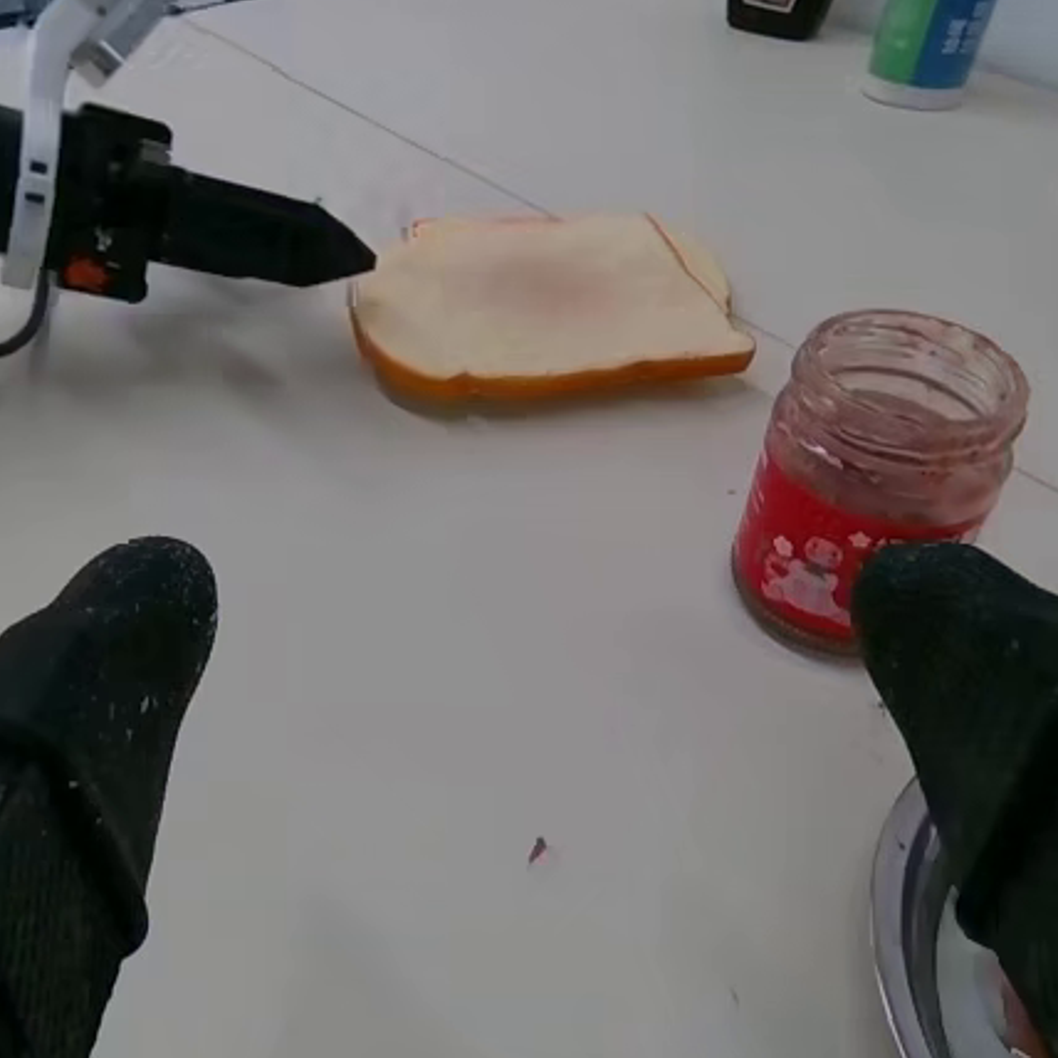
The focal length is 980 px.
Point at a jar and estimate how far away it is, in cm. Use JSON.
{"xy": [898, 418], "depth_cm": 22.4}
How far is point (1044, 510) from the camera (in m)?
0.319
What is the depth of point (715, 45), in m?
0.666
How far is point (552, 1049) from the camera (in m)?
0.193
